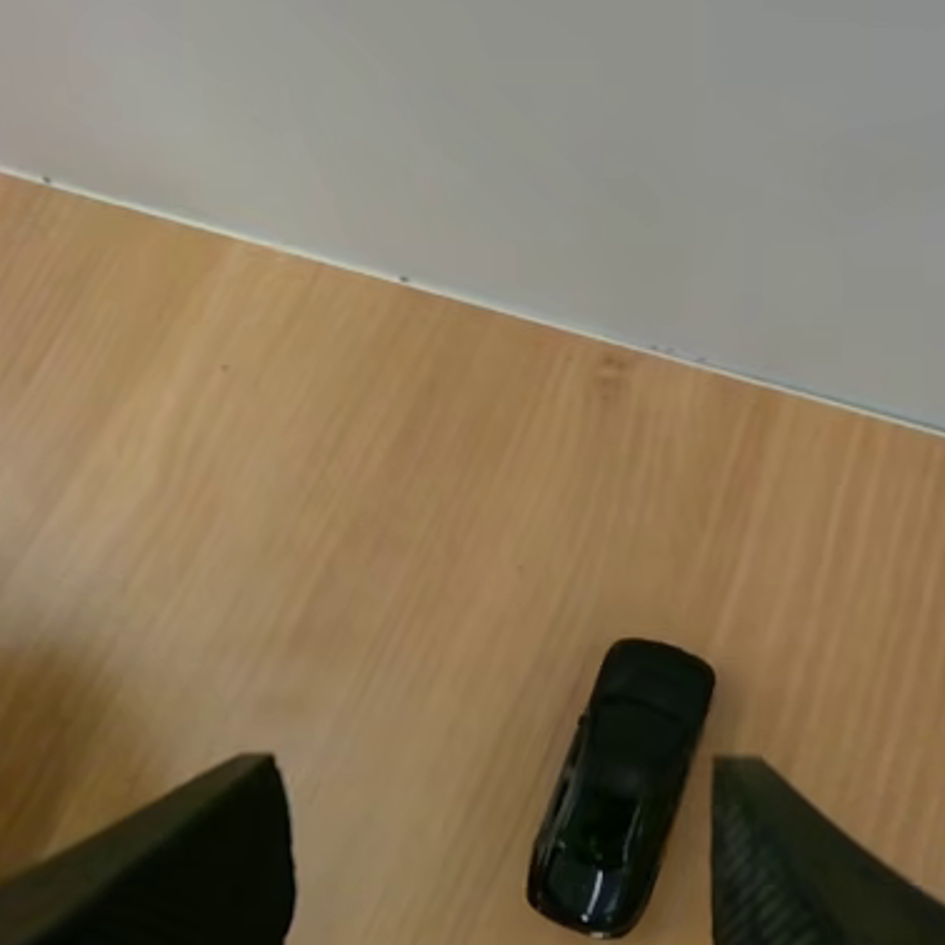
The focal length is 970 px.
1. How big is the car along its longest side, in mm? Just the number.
66
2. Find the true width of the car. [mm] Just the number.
27
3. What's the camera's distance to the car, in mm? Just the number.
212
